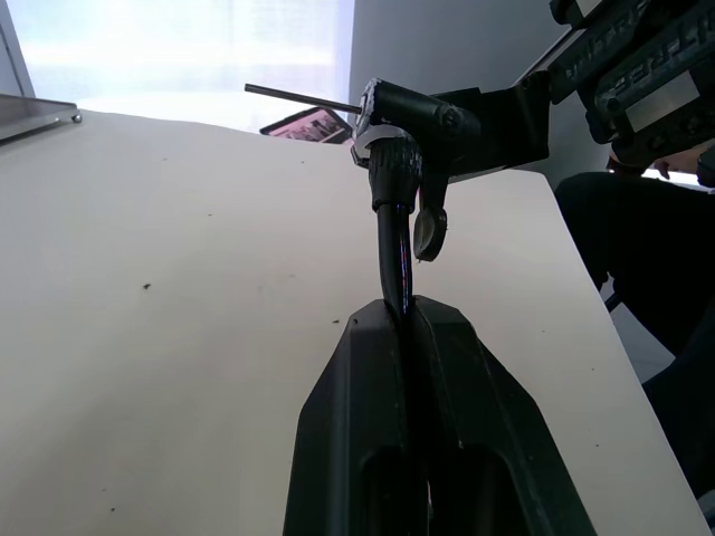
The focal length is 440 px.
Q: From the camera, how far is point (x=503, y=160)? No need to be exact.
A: 15 cm.
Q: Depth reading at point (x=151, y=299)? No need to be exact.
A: 27 cm.
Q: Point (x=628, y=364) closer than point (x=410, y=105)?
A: No.
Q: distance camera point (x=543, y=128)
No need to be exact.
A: 14 cm.
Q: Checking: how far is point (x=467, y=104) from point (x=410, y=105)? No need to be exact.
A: 4 cm.
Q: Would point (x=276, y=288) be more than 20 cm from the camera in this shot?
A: Yes.
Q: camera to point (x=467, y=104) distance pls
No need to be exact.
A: 14 cm.
